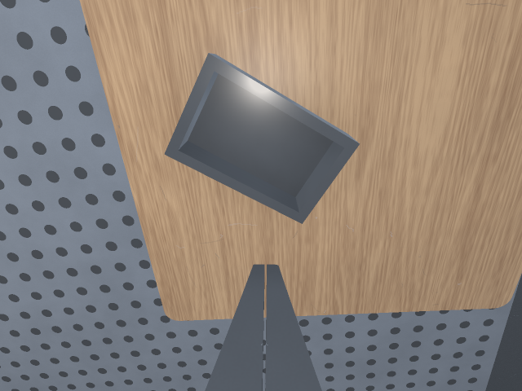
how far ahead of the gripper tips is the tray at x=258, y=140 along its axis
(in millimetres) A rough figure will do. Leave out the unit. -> 112
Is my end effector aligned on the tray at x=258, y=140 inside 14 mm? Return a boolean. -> false
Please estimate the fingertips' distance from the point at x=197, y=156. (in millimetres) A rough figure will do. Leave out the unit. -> 107
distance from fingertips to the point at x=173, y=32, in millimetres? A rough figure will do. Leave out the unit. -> 170
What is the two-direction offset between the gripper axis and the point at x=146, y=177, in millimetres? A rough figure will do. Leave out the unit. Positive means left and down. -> (+100, +0)
